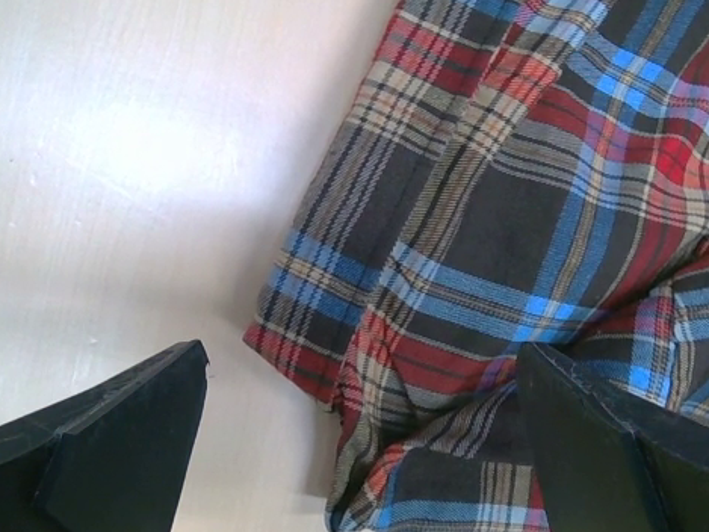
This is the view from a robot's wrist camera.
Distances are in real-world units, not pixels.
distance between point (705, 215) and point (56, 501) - 9.5 inches
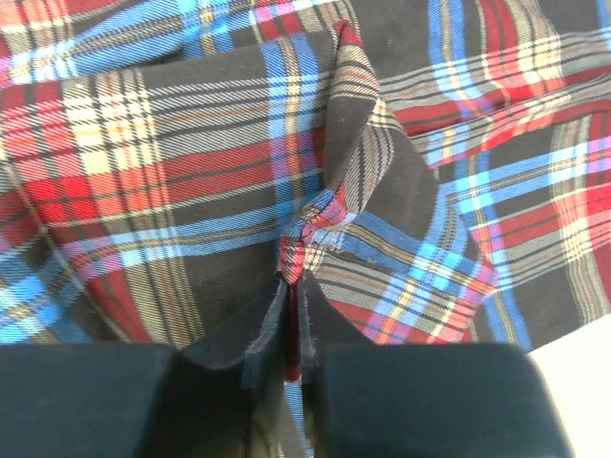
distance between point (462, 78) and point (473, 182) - 2.2 inches
